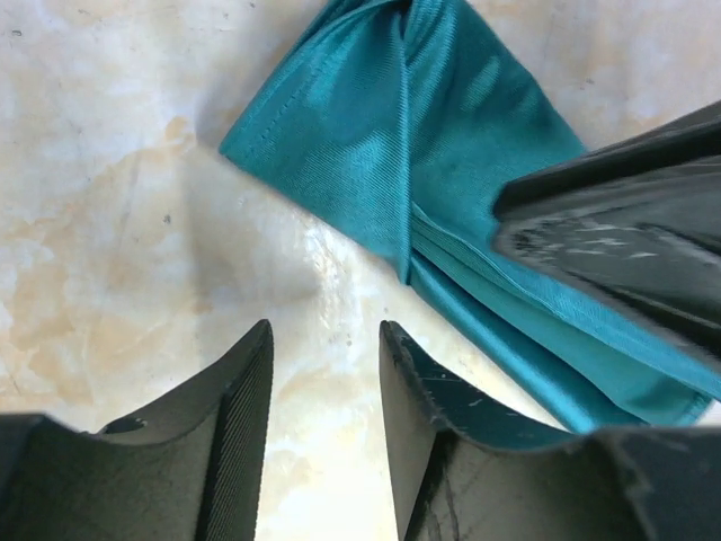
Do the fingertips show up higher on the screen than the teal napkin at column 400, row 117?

No

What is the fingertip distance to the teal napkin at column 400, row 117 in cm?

About 7 centimeters

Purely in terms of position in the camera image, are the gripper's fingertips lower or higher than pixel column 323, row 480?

Higher

